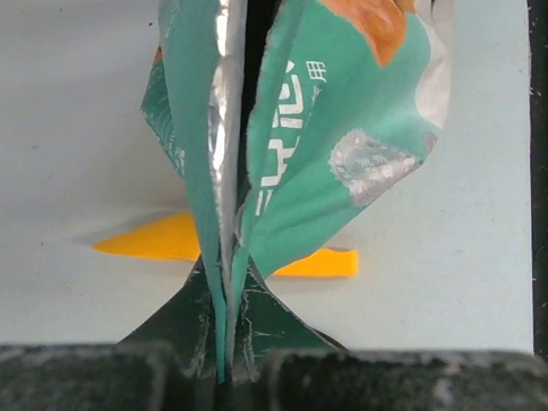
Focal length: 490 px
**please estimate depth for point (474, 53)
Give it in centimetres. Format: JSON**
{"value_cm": 39.4}

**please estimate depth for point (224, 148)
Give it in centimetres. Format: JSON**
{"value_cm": 10.0}

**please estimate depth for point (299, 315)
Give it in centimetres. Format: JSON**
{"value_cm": 42.3}

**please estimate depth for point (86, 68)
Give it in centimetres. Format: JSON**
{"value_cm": 49.0}

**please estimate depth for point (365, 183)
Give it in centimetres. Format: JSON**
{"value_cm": 19.1}

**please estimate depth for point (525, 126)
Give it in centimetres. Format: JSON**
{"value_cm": 38.6}

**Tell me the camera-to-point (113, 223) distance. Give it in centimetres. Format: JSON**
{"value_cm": 47.8}

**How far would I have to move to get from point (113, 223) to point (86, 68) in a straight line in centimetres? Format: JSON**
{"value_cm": 16.5}

